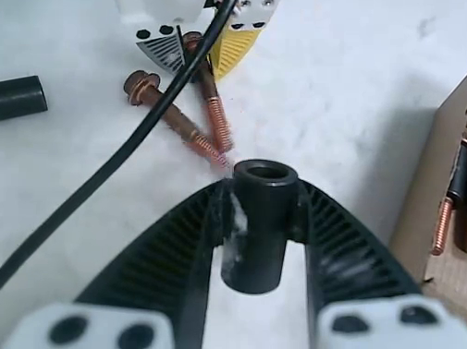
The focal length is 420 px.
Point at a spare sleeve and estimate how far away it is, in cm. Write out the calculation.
Position in the image: (6, 99)
Edge pixels: (4, 81), (11, 117)
Size in the image = sqrt((11 - 4)**2 + (117 - 81)**2) = 37 px
Real size ~ 1.7 cm
Depth = focal length * real size / size in the image = 420 * 1.7 / 37 = 19.3 cm
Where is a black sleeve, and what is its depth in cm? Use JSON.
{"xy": [256, 243], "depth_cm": 12.6}
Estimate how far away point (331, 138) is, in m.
0.24
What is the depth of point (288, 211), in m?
0.13
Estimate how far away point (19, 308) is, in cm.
15.6
